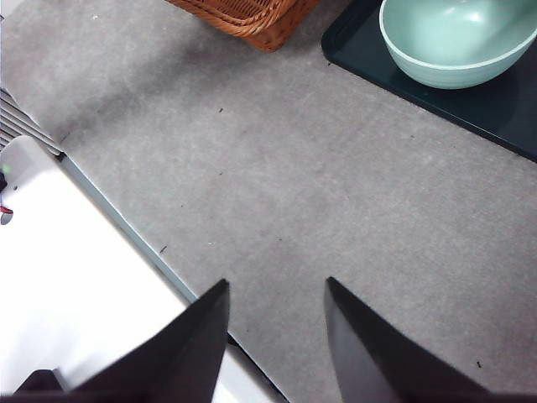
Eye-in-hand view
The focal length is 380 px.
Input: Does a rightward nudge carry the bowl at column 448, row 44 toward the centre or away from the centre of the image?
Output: Away from the centre.
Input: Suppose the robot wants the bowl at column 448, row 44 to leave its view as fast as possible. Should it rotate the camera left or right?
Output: Left.
